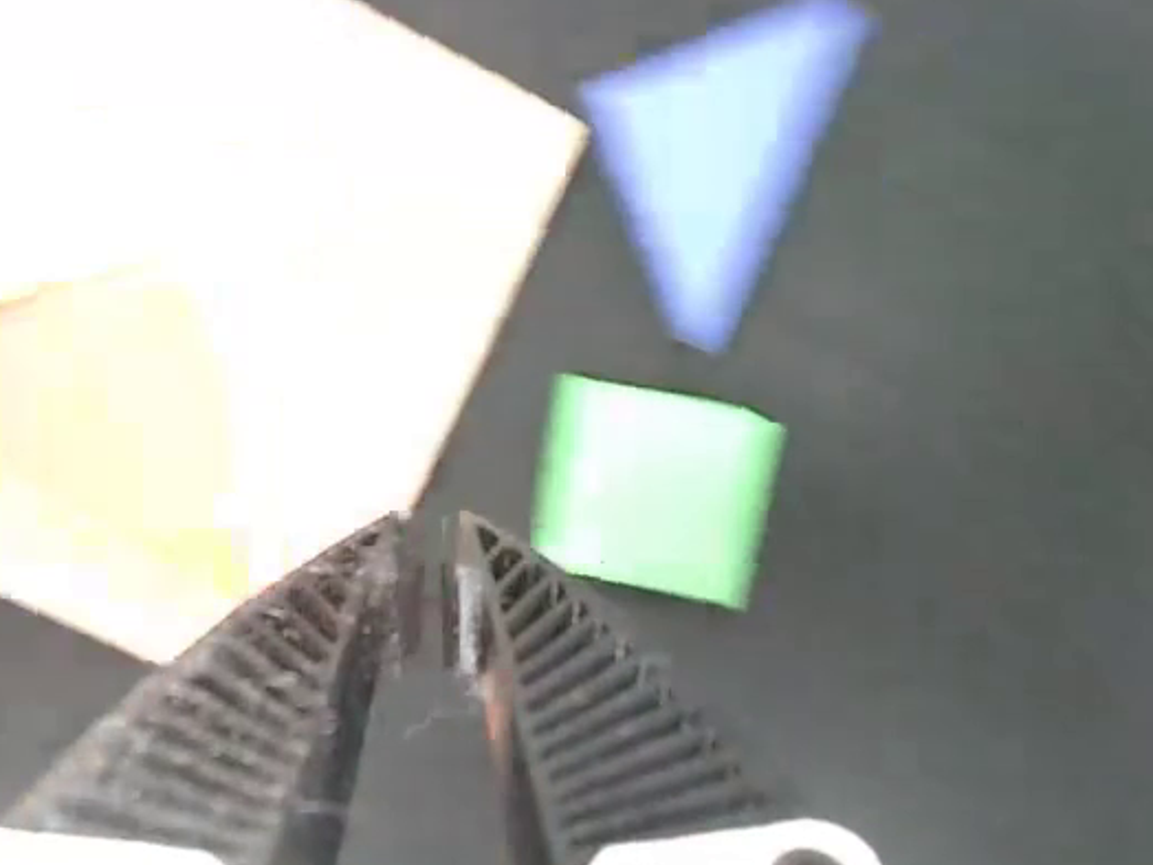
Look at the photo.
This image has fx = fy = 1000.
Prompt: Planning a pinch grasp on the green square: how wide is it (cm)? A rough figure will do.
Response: Approximately 5cm.

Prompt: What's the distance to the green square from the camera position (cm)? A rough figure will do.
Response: The green square sits about 18cm away.

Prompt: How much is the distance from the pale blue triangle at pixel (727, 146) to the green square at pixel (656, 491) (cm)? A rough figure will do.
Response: Roughly 6cm in a straight line.

